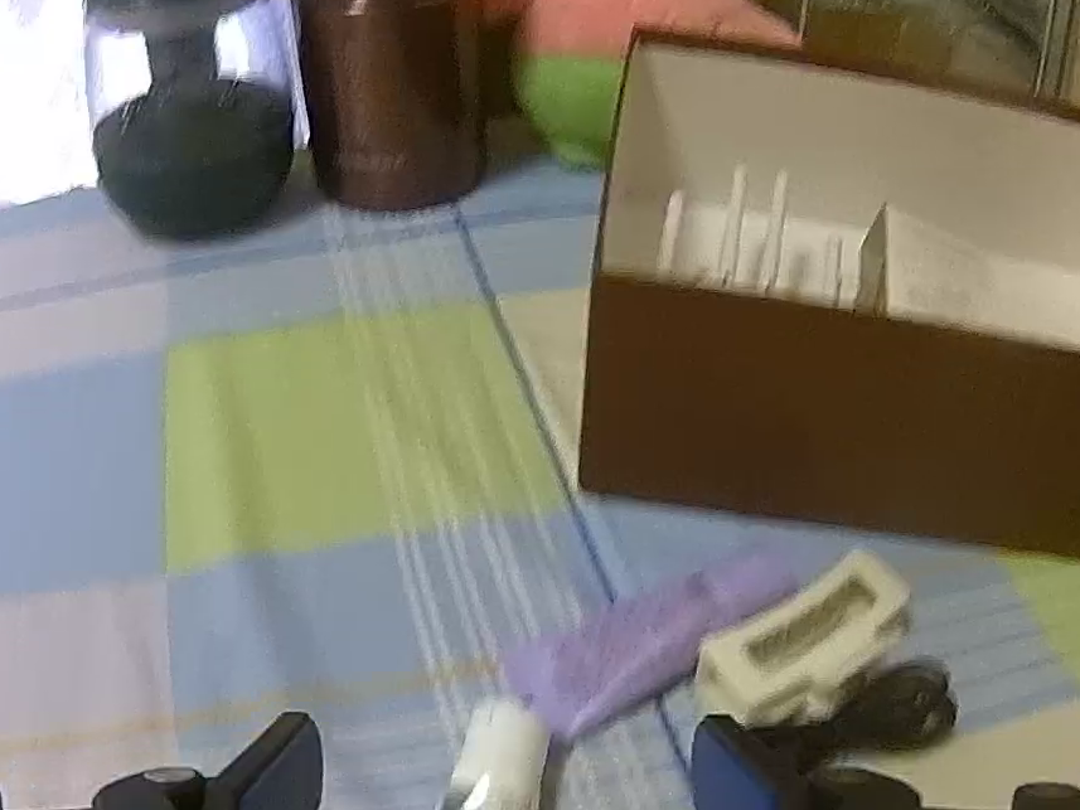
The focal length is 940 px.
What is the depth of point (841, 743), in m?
0.314
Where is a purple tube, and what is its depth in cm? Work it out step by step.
Location: (585, 673)
Opposite edges: (636, 598), (677, 679)
Span in the image = sqrt((677 - 636)^2 + (679 - 598)^2) = 91 px
Real span ≈ 3.4 cm
Depth = focal length * real span / span in the image = 940 * 3.4 / 91 = 35.1 cm
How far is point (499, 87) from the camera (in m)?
0.561
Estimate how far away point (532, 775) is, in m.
0.298
